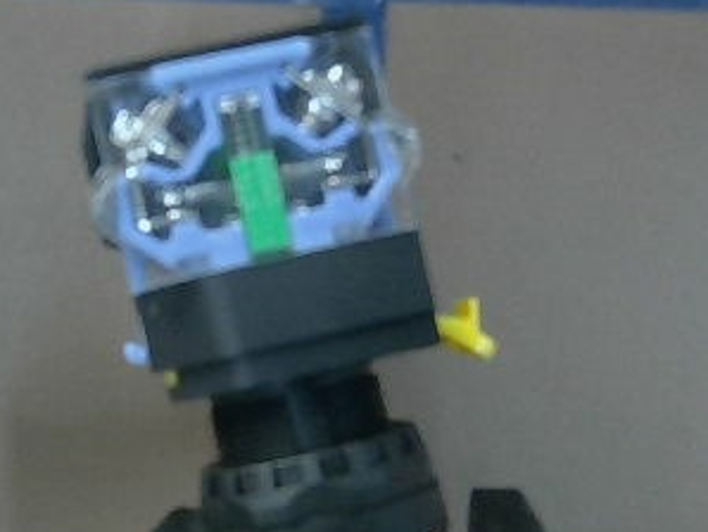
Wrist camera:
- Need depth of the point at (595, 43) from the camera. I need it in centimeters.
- 17.0 cm
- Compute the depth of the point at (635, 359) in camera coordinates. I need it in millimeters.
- 178 mm
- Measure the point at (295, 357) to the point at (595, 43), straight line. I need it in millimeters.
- 79 mm
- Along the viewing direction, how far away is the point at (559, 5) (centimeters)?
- 16.8 cm
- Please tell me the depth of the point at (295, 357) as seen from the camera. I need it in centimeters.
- 11.9 cm
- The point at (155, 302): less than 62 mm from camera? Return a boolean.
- false
